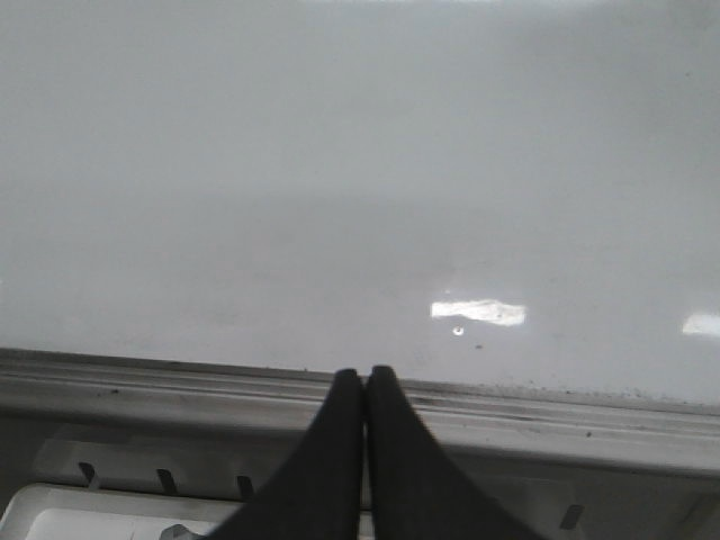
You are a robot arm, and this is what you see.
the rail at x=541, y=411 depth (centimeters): 16.3
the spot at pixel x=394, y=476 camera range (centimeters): 7.4
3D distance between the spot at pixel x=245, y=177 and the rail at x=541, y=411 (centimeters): 12.1
